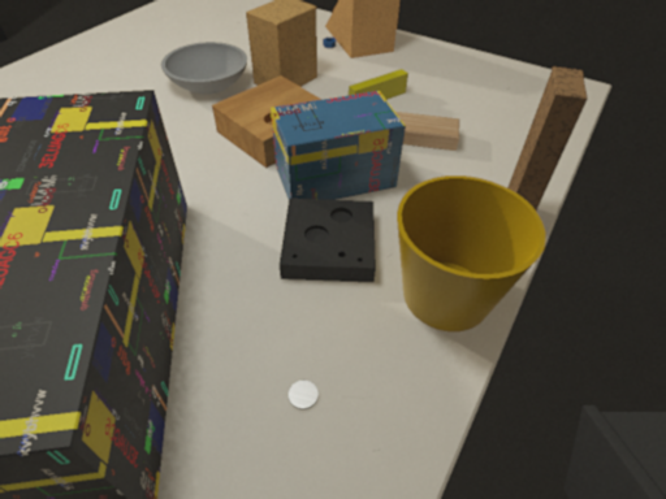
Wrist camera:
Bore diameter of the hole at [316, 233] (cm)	1.9 cm
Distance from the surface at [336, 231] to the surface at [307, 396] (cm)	13.1 cm
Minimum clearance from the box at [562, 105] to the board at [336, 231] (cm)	10.9 cm
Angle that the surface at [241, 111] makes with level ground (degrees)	0°
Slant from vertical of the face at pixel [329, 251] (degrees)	90°
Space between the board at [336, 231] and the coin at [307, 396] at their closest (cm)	8.2 cm
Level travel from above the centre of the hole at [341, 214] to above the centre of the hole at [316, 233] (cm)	2.9 cm
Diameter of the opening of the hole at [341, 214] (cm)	1.8 cm
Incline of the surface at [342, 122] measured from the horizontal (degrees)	0°
